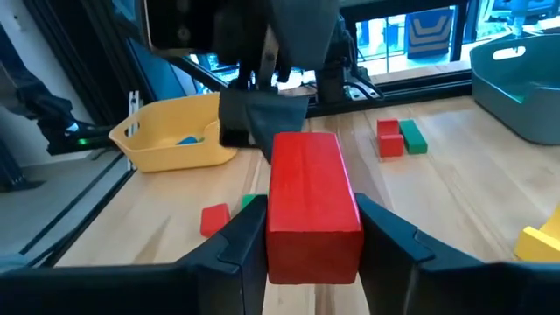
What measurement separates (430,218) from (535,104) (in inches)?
7.63

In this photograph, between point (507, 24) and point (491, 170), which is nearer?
point (491, 170)

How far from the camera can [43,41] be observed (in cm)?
234.3

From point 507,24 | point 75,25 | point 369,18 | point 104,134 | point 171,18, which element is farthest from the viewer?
point 507,24

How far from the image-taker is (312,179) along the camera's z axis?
0.101 meters

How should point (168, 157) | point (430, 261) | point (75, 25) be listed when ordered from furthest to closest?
point (75, 25) → point (168, 157) → point (430, 261)

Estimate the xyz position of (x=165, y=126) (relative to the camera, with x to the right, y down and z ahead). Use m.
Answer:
(-0.233, -0.062, 0.553)

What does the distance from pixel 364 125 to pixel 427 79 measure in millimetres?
184

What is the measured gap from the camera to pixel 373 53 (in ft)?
10.501

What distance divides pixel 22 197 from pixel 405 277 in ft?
10.463

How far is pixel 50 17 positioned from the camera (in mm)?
2180

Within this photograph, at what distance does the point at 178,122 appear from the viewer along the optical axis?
1.805 feet

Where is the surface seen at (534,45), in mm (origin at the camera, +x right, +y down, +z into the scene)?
(397, -181, 452)

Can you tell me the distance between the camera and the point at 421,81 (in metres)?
0.547

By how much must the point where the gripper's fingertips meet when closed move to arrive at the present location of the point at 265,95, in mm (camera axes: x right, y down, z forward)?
(-23, -59, 76)

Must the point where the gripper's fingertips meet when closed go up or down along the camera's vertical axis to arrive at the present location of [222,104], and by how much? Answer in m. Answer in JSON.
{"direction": "up", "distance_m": 0.054}

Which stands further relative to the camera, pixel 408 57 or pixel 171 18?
pixel 408 57

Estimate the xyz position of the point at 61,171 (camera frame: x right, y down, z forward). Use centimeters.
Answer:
(-205.9, 12.7, 259.7)

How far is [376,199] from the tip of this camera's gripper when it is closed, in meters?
0.241

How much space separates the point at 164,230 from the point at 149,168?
15.8 centimetres

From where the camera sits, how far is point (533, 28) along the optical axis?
261.4cm

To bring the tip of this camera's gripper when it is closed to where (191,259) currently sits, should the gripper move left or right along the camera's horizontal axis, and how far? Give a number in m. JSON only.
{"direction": "left", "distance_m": 0.031}

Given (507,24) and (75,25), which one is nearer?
(75,25)

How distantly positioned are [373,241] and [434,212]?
0.843 feet

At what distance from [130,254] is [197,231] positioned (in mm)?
79

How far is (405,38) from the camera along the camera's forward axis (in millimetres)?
3007

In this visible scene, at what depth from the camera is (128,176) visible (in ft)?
1.610
